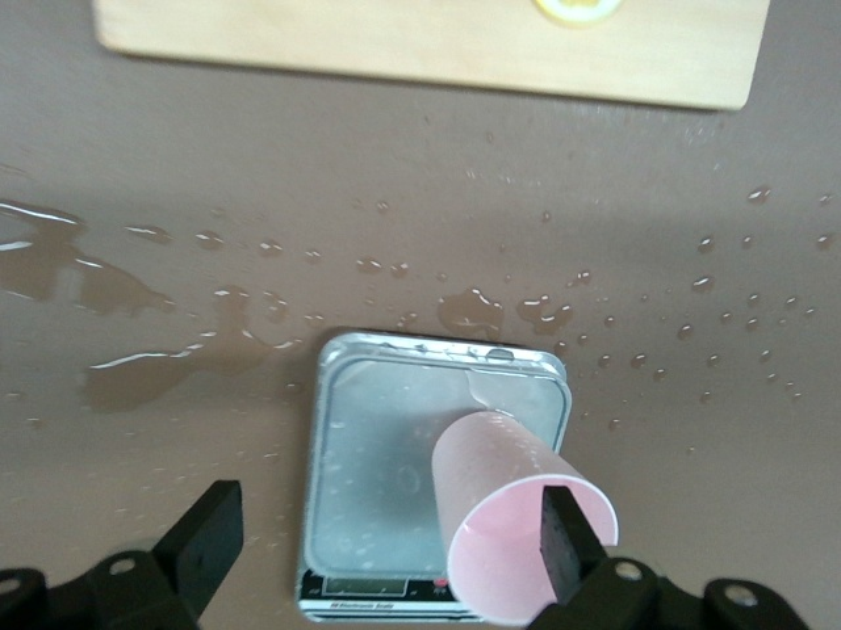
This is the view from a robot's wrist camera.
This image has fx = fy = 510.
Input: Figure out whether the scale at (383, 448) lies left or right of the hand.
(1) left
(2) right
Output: 1
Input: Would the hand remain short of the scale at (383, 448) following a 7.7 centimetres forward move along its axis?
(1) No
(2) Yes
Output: 2
